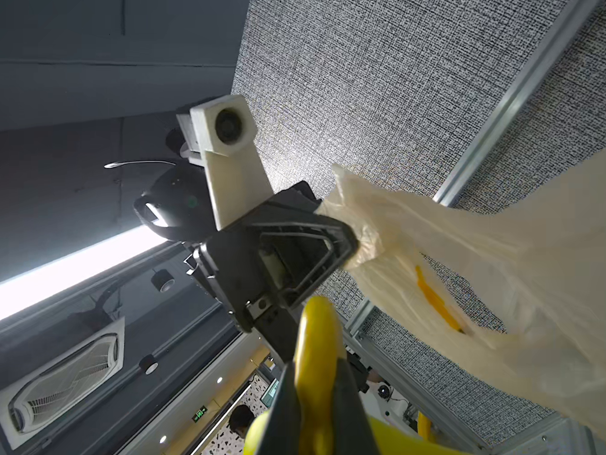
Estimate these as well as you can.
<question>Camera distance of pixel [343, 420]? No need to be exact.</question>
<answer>75 mm</answer>
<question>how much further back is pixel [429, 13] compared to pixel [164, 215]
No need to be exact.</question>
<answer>219 mm</answer>
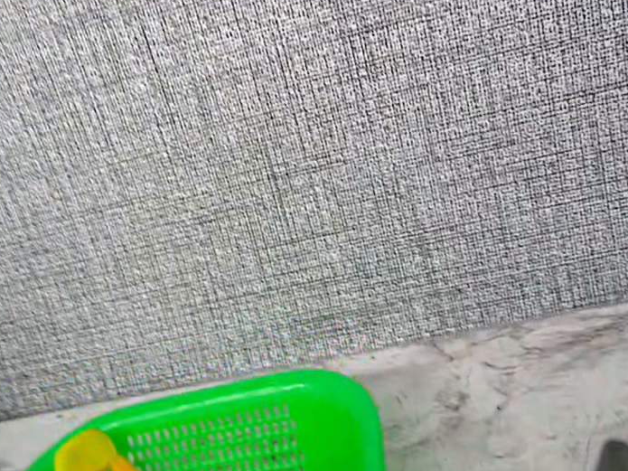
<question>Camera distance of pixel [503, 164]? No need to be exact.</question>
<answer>536 mm</answer>
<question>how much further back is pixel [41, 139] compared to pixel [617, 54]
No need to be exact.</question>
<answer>88 mm</answer>
